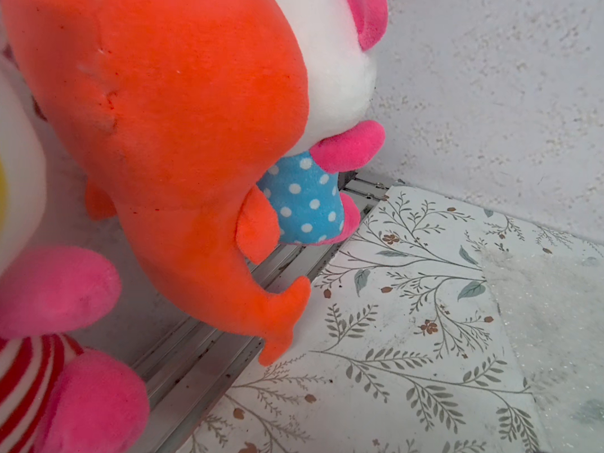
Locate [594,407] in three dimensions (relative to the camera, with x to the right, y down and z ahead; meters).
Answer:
(0.185, 0.107, 0.206)

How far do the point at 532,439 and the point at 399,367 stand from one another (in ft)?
0.287

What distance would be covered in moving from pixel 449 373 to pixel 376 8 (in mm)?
208

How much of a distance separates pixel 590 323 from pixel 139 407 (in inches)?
11.98

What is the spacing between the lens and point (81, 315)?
0.441ft

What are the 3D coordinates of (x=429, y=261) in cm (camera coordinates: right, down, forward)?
(11.5, 3.0, 32.4)

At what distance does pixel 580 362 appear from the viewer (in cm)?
23.3

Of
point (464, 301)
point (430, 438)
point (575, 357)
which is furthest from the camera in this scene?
point (464, 301)

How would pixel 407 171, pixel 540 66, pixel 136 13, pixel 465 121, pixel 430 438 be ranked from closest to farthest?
pixel 136 13 → pixel 430 438 → pixel 540 66 → pixel 465 121 → pixel 407 171

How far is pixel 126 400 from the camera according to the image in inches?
6.43

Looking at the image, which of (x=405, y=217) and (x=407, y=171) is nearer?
(x=405, y=217)

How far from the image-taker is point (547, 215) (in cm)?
38.3

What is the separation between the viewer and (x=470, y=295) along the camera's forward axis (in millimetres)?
290

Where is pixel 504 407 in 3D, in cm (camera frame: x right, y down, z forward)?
(12.7, 10.6, 21.3)

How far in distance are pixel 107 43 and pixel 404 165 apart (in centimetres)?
37.2

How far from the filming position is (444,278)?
1.002ft

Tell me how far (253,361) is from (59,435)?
117mm

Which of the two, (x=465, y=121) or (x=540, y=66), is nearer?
(x=540, y=66)

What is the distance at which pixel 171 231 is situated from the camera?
0.196 meters

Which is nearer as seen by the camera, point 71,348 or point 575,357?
point 71,348

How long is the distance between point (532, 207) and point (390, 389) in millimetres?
282

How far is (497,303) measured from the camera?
28.0cm

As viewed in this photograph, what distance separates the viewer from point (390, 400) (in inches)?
8.80
